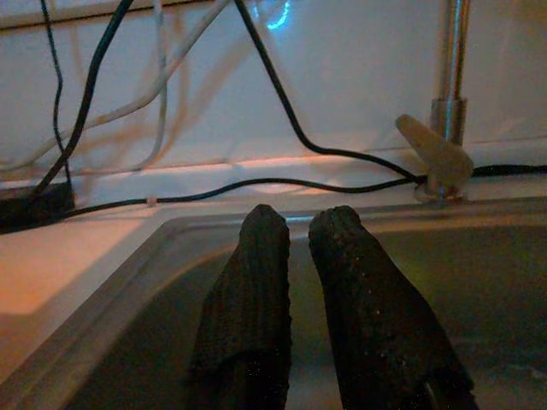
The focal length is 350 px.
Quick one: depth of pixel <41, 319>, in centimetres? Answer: 20.1 centimetres
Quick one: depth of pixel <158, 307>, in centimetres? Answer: 22.3 centimetres
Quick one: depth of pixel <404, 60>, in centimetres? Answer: 31.9 centimetres
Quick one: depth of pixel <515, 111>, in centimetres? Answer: 34.4 centimetres
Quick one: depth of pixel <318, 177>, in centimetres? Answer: 35.6 centimetres
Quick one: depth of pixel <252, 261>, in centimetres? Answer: 7.2 centimetres
